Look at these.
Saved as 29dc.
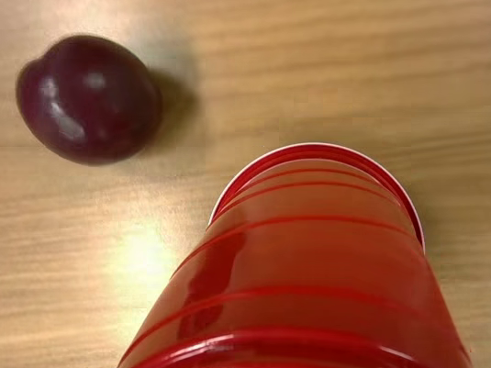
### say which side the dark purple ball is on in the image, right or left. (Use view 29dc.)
left

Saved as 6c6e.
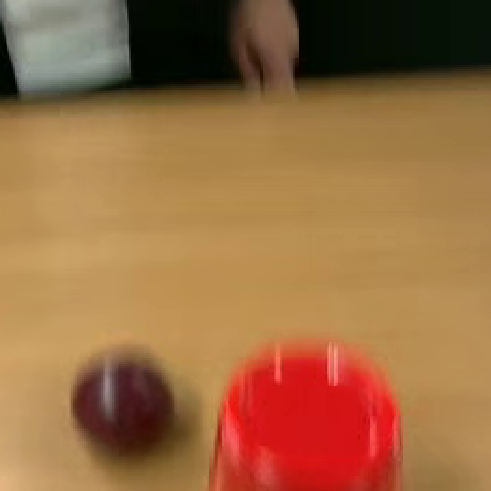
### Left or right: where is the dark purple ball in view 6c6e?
left

